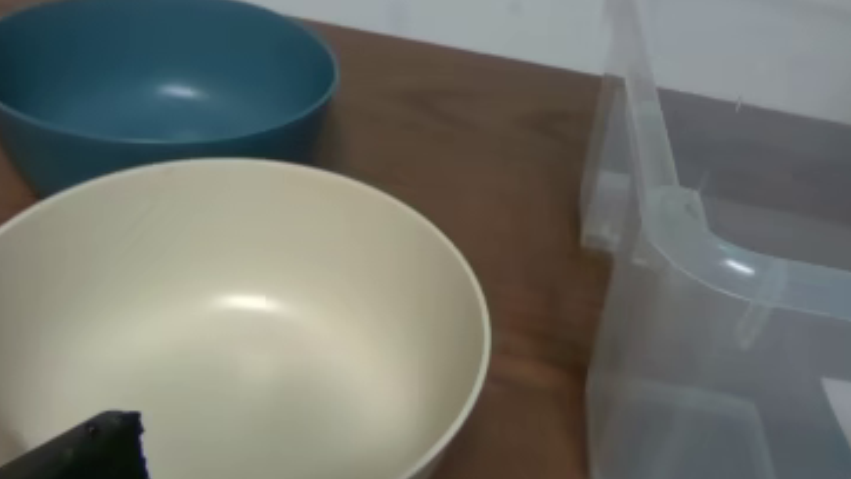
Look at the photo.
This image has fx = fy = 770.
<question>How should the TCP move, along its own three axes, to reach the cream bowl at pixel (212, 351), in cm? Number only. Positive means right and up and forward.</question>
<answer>(-11.2, -12.3, 17.0)</answer>
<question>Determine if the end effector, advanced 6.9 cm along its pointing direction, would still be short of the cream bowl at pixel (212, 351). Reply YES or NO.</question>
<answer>YES.</answer>
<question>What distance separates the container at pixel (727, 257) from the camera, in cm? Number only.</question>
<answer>19.7</answer>
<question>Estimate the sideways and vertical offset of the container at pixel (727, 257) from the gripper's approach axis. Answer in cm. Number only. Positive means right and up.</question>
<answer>(6.0, -3.3)</answer>
